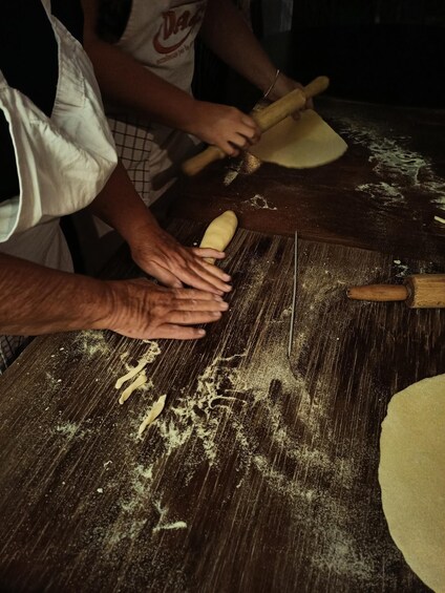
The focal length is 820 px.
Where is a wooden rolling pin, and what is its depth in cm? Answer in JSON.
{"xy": [261, 121], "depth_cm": 185.3}
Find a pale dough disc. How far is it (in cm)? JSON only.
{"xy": [300, 143], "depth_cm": 192.4}
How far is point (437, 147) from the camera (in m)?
1.904
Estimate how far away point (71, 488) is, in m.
1.286
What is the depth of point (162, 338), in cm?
146.3
